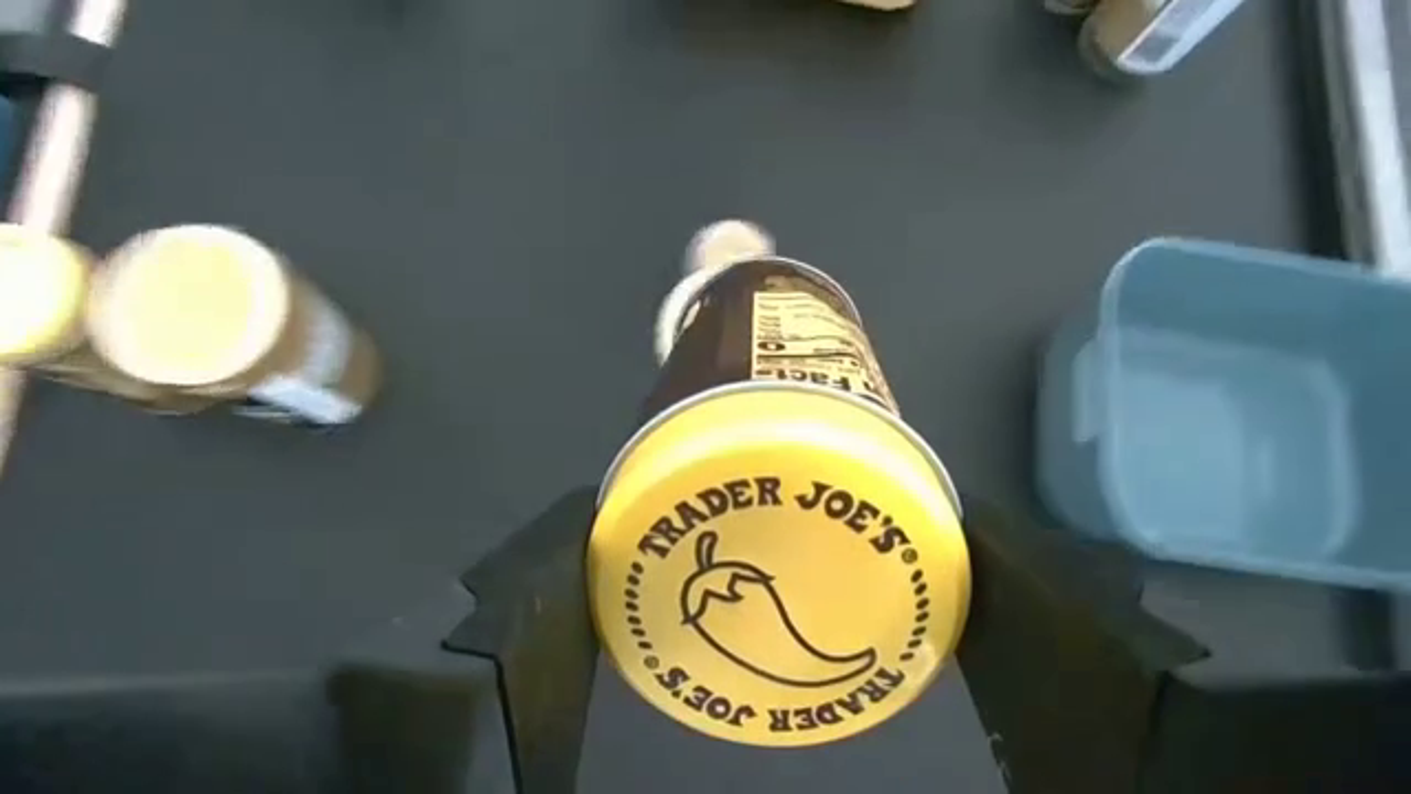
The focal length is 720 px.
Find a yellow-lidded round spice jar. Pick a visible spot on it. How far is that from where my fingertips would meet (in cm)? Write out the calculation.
Where the fingertips would meet: at (777, 522), depth ≈ 10.9 cm
Yellow-lidded round spice jar: at (212, 323), depth ≈ 24.7 cm
Forward = object depth − fingertip depth = 24.7 − 10.9 = 13.8 cm
Right of the fingertips ≈ -18.4 cm
Down from the fingertips ≈ -4.6 cm
Total distance = √(forward² + right² + down²) = √(13.8² + (-18.4)² + (-4.6)²) = 23.5 cm
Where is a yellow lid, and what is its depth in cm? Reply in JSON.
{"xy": [781, 559], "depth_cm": 8.5}
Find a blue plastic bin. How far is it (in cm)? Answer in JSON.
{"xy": [1226, 378], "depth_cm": 40.4}
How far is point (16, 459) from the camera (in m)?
0.33
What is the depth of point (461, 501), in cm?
35.0
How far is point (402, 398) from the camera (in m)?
0.36
